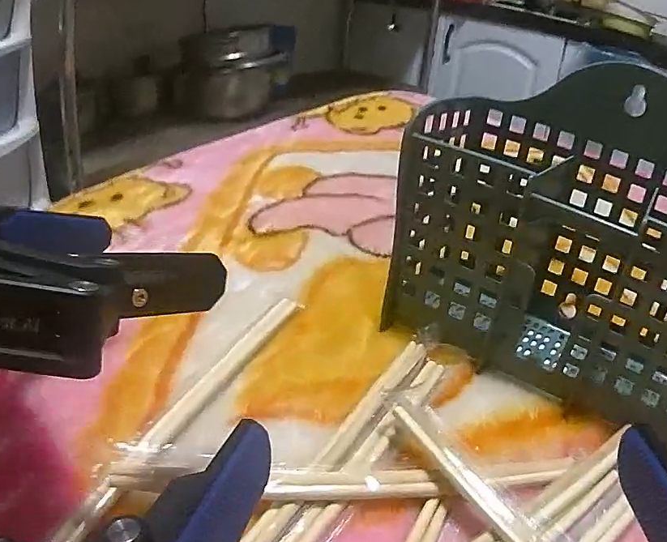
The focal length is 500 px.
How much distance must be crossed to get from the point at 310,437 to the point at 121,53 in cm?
124.2

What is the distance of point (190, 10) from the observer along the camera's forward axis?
1216mm

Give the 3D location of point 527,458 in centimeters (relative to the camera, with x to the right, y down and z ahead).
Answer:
(8.2, 8.3, 19.4)

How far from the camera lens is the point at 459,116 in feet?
0.84

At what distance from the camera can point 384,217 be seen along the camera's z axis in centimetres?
39.0

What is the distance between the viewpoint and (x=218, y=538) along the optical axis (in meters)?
0.09

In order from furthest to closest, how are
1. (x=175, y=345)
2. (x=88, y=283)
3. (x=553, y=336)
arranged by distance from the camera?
(x=175, y=345) → (x=553, y=336) → (x=88, y=283)

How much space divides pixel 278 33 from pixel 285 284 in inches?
42.32

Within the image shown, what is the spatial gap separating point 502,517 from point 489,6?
5.082ft

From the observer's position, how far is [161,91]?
109.2 cm

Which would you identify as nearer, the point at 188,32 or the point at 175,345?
the point at 175,345

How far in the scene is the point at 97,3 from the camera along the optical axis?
39.75 inches

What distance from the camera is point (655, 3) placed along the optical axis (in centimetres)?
137.5

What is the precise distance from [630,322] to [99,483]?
0.774ft

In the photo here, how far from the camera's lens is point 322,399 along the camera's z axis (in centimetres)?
22.8

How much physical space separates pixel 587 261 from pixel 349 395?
0.12 meters

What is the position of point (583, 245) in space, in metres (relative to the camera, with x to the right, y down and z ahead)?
(0.105, -0.012, 0.192)

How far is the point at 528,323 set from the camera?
0.23 metres

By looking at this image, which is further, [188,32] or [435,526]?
[188,32]

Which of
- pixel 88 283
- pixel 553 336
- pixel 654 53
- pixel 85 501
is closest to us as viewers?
pixel 88 283

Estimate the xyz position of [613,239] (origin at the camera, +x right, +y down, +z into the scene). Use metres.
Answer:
(0.111, -0.014, 0.177)

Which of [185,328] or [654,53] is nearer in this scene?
[185,328]

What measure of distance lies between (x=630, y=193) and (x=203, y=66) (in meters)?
0.99
